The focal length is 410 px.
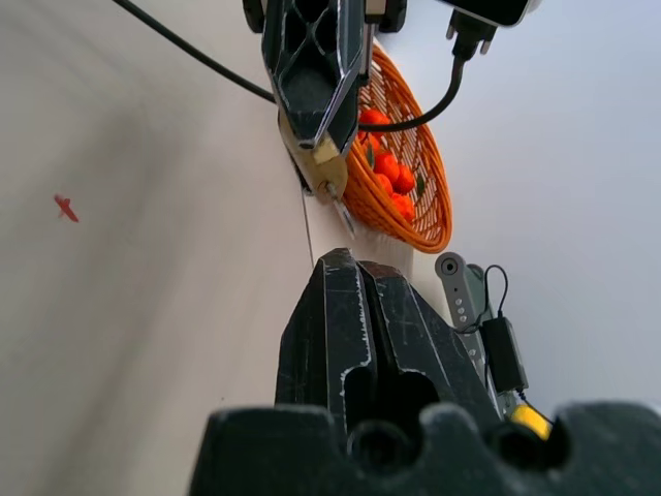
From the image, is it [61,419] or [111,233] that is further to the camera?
[111,233]

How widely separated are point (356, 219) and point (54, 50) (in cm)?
32.6

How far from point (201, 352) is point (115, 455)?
74 mm

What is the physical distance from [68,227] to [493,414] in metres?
0.218

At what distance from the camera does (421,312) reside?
7.1 cm

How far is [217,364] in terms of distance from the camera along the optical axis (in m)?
0.263

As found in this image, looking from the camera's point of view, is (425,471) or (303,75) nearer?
(425,471)

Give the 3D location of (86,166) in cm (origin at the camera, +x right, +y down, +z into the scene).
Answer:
(-13.5, -4.5, 22.6)

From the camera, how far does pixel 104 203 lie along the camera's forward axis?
23.0cm

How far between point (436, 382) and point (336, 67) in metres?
0.077

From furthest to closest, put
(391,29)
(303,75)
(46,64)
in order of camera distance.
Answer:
(46,64), (391,29), (303,75)

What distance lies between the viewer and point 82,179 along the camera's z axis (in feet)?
0.728

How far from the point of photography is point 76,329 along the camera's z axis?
196 millimetres

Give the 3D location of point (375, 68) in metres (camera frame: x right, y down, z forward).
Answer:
(0.067, -0.238, 0.542)

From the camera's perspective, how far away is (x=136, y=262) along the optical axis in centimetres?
23.5

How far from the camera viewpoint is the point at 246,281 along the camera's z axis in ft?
1.015

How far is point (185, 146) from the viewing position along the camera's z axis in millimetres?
298

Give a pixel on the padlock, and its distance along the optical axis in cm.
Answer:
[322,166], 10.6 cm
